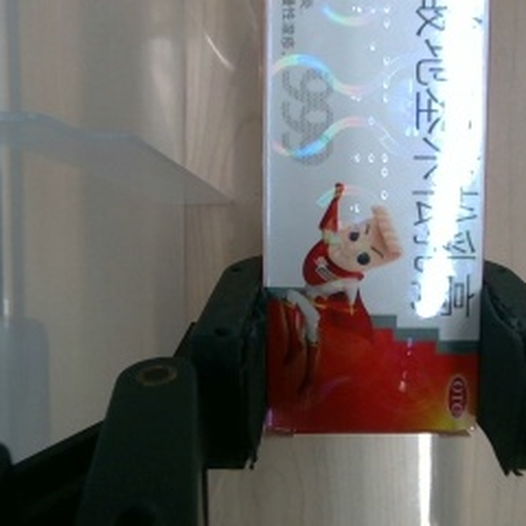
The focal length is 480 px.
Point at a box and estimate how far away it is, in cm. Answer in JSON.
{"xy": [375, 69], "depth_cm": 8.7}
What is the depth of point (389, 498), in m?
0.16
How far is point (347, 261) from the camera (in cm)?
8.9
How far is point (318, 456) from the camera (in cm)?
16.1
